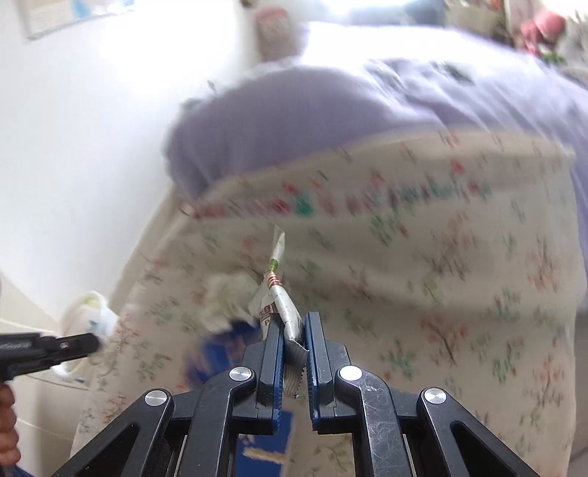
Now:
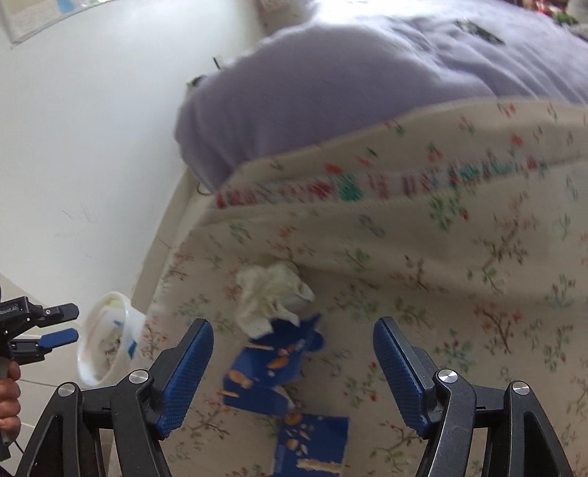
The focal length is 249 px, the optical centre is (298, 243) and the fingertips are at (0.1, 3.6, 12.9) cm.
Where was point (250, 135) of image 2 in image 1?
[226, 156]
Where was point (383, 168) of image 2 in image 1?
[331, 189]
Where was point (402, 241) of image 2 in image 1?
[347, 254]
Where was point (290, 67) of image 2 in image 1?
[264, 100]
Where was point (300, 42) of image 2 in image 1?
[277, 79]
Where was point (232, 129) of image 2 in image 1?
[211, 150]
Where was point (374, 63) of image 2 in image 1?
[336, 100]
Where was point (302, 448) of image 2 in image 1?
[249, 437]
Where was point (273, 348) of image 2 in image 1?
[232, 345]
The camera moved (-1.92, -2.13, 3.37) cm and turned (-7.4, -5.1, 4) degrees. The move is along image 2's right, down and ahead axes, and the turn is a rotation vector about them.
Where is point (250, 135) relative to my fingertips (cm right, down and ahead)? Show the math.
In image 1: (226, 156)
Lens distortion: too large to triangulate
Estimated depth ≈ 19.8 cm
Right of the camera ≈ -4.1 cm
Down from the camera ≈ -9.4 cm
Offset = (right, down, depth) - fingertips = (-4.1, -9.4, 19.8) - (0.1, 3.6, 12.9) = (-4.2, -13.0, 6.9) cm
Between the fingers? no
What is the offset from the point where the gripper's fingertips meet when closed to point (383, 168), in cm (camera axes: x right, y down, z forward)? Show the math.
In image 1: (331, 189)
Lens distortion: too large to triangulate
Estimated depth ≈ 16.5 cm
Right of the camera ≈ 6.1 cm
Down from the camera ≈ -5.4 cm
Offset = (right, down, depth) - fingertips = (6.1, -5.4, 16.5) - (0.1, 3.6, 12.9) = (6.0, -9.0, 3.6) cm
Between the fingers? no
